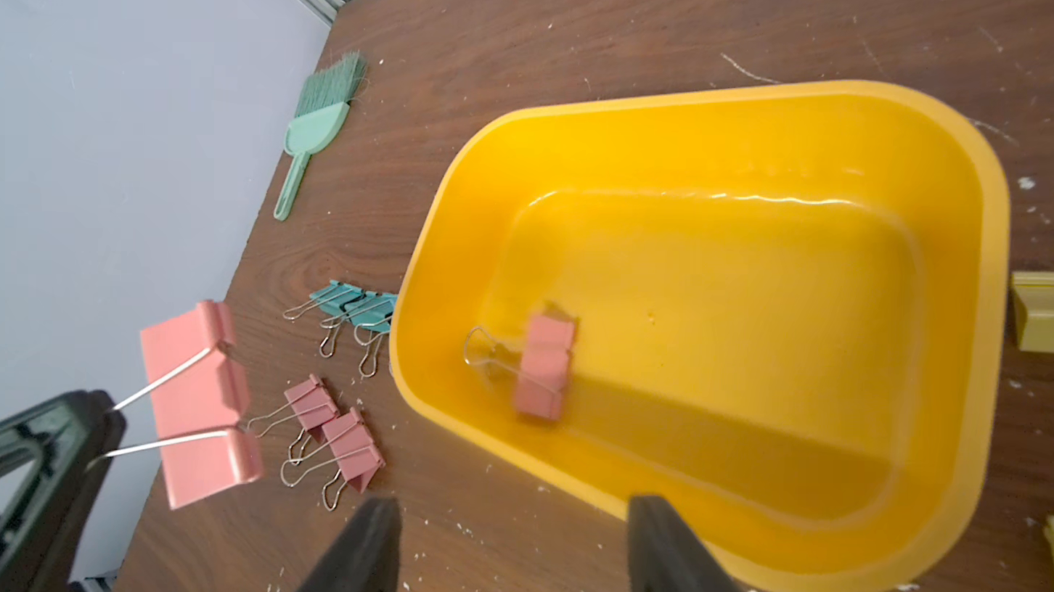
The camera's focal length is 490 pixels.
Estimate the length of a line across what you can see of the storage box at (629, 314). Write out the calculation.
True span ≈ 24.5 cm
Opposite edges: (403, 286), (1000, 361)
Span in the image = √((1000 − 403)² + (361 − 286)²) = 602 px
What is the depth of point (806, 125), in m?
0.200
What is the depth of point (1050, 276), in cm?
17.4
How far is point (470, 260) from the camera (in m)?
0.320
